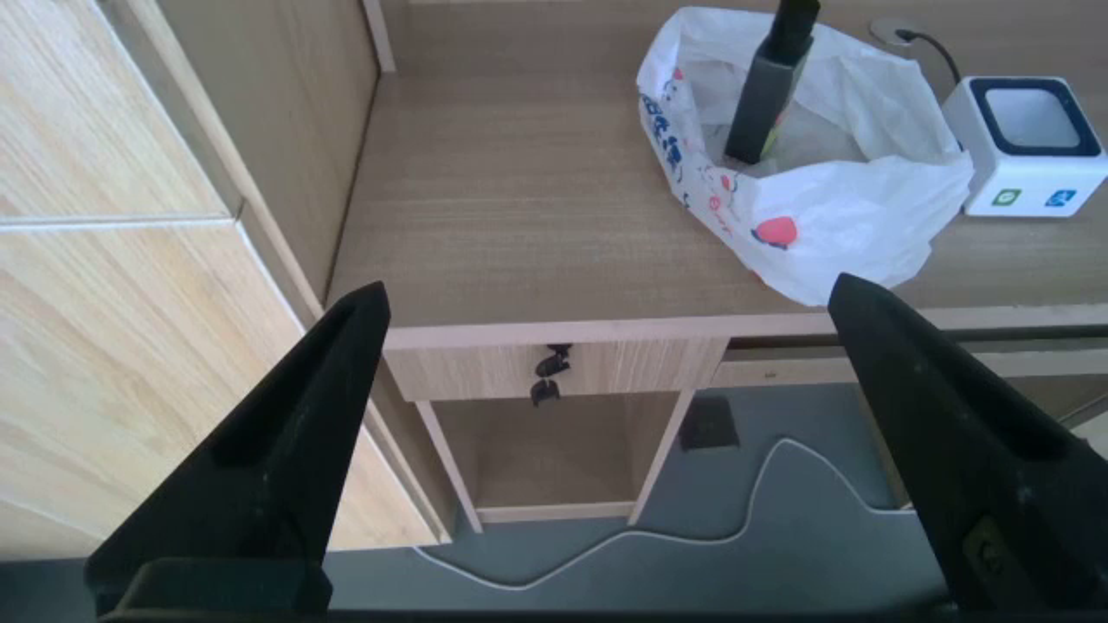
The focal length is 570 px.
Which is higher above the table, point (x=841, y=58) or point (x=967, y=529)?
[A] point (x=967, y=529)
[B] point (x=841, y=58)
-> A
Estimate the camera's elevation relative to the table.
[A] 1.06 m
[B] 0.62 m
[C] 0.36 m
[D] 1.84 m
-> C
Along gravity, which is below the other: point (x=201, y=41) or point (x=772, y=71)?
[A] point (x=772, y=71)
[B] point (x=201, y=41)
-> A
